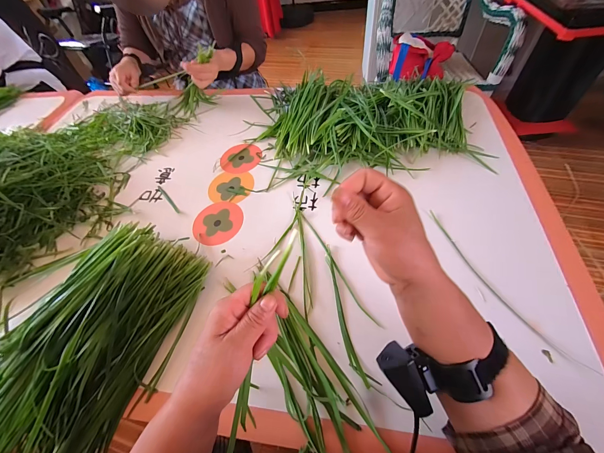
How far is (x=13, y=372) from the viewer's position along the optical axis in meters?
0.340

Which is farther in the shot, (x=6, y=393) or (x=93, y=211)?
(x=93, y=211)

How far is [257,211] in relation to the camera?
507 mm

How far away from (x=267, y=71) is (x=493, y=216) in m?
1.972

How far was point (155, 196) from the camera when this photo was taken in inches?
21.76

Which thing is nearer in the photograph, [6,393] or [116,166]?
[6,393]

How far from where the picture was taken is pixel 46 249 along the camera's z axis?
19.50 inches

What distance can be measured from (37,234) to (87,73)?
2.226 m

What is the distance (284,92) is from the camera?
2.420 feet

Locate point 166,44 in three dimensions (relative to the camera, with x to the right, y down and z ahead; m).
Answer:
(-0.395, -0.533, 0.776)

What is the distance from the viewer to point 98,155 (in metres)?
0.622

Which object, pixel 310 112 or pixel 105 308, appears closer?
pixel 105 308

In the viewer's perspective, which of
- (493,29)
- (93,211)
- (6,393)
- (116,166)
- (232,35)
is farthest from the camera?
(493,29)

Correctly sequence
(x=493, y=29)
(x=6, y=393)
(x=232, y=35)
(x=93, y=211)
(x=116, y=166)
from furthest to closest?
(x=493, y=29)
(x=232, y=35)
(x=116, y=166)
(x=93, y=211)
(x=6, y=393)

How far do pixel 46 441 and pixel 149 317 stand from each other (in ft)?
0.552

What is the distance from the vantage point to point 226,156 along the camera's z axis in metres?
0.606

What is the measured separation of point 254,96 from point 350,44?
2124 mm

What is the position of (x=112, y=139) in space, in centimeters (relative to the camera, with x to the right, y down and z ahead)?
(-47.3, -21.7, 66.2)

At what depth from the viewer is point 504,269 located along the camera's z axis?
42.7cm

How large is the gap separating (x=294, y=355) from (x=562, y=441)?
10.27 inches

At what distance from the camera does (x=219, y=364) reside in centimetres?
20.1

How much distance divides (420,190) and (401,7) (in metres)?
1.430

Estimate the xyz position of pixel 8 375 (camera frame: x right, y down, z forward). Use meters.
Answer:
(-0.375, 0.190, 0.339)
